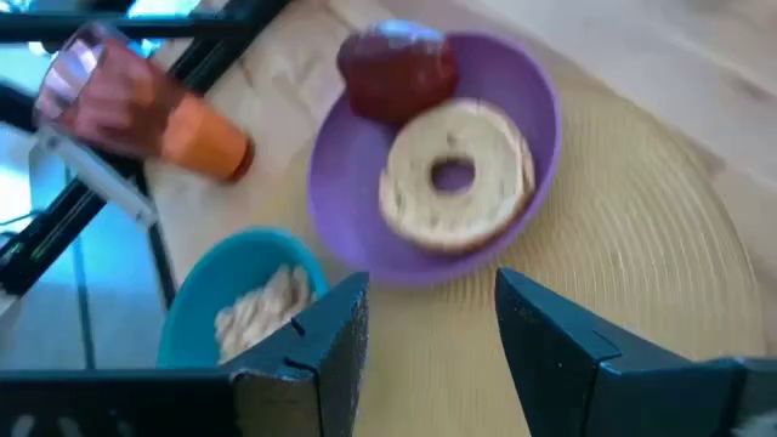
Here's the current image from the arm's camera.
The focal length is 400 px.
- Sideways move to line up with the purple plate at pixel x=503, y=79, please.
(1) left 6.5 centimeters
(2) right 6.5 centimeters
- (2)
- What distance separates the purple plate at pixel x=503, y=79 from the camera?
(1) 81.4 centimeters
(2) 47.9 centimeters
(3) 28.1 centimeters
- (3)
